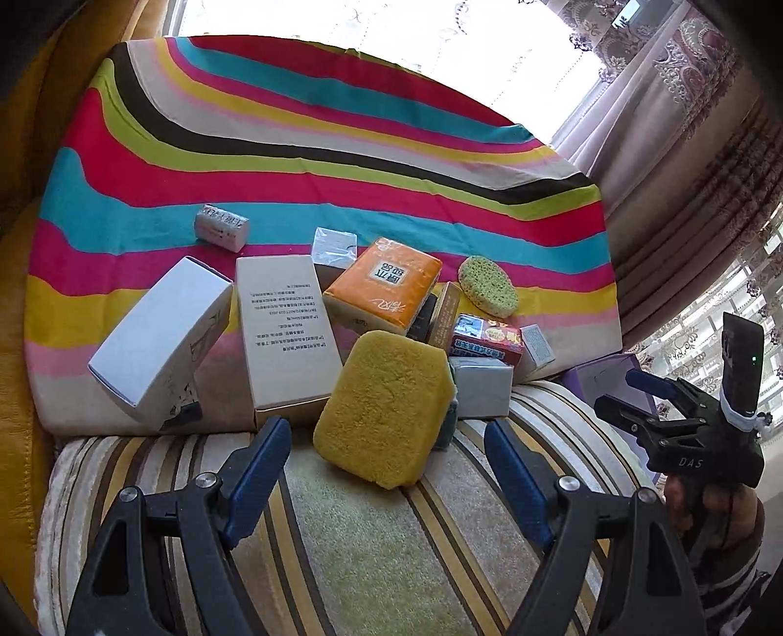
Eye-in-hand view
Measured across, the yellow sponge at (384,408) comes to 5.0 cm.
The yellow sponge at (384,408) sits 12.4 cm from the camera.
